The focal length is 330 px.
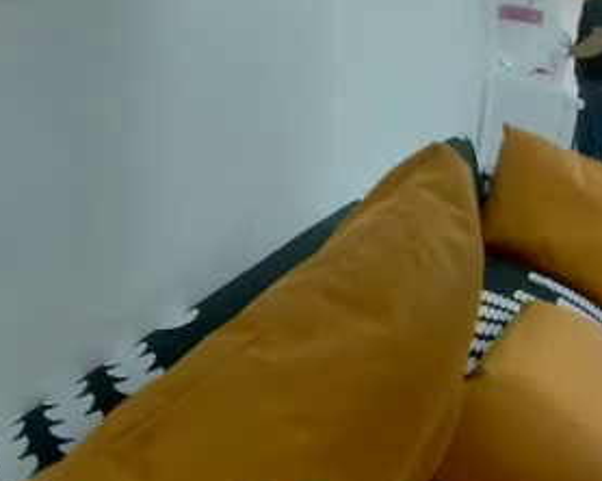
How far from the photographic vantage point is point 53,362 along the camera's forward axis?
0.20m

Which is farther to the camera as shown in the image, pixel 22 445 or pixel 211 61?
pixel 211 61

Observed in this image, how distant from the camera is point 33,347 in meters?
0.18

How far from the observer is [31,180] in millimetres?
168

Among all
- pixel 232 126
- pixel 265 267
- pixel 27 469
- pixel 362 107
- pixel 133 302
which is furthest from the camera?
pixel 362 107

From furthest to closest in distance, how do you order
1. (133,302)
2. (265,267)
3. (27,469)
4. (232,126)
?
1. (265,267)
2. (232,126)
3. (133,302)
4. (27,469)

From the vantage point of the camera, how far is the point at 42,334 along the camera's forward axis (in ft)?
0.61

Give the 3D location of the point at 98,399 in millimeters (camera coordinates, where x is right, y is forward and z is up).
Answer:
(-157, 206, -126)

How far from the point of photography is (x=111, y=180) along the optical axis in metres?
0.22

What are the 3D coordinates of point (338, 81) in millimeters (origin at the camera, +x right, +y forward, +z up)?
(58, 457, 207)

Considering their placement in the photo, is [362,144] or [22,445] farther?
[362,144]

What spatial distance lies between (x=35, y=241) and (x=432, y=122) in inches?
34.88

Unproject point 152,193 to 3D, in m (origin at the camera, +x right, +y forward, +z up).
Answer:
(-0.116, 0.255, 0.043)

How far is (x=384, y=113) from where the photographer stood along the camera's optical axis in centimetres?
60.3

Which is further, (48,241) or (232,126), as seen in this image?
(232,126)

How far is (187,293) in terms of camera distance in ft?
1.02

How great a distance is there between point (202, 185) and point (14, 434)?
0.911 ft

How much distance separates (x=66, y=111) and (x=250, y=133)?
0.18m

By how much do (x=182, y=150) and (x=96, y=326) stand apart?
0.556ft

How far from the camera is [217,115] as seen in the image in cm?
29.8

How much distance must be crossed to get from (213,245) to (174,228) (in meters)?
0.06

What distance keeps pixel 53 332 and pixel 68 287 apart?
0.134 ft

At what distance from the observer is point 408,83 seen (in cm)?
66.7
